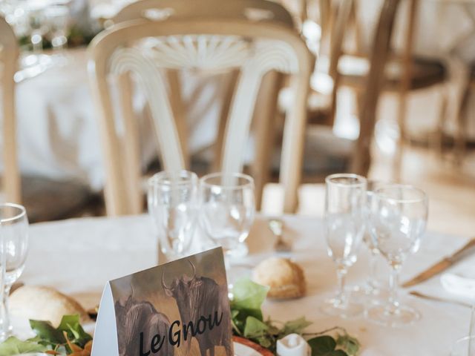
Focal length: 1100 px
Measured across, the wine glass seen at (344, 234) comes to 5 cm.
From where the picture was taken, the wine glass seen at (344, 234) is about 137 cm away.
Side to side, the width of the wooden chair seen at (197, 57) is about 39 cm.
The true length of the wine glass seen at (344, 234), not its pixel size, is 18 cm.
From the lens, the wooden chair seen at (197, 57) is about 213 cm away.
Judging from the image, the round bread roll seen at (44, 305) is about 9 cm long.
